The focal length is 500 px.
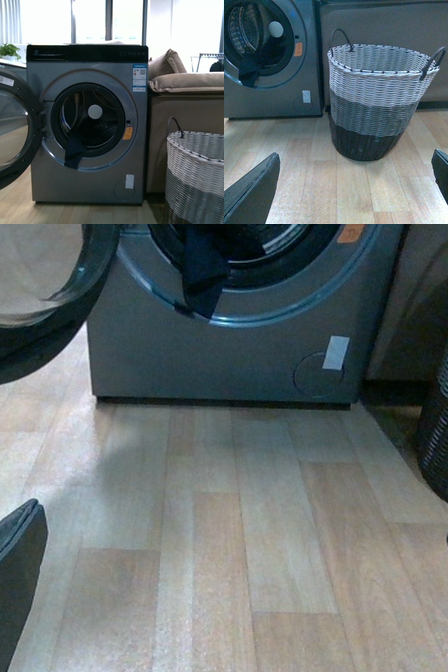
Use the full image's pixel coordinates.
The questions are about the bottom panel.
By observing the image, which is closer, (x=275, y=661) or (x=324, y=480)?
(x=275, y=661)

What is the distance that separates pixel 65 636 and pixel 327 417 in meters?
0.755

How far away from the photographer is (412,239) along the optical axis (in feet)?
3.073

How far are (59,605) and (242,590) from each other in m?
0.270

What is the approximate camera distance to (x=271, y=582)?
30.72 inches

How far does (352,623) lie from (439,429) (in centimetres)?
43.1

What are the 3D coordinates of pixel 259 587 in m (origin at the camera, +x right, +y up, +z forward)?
(0.052, -0.213, 0.771)

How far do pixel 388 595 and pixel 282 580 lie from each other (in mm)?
162

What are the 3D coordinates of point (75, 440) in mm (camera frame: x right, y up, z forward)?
(-306, 16, 1011)

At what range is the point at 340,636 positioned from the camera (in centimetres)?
71.1

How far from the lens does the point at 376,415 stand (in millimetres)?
1198

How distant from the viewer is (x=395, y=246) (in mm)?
947

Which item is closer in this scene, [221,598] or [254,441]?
[221,598]

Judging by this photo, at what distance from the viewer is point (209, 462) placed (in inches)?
39.36

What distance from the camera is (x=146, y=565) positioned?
78.3 cm

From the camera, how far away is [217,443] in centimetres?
105.0

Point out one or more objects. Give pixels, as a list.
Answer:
- washing machine (222, 359)
- dark garment (200, 254)
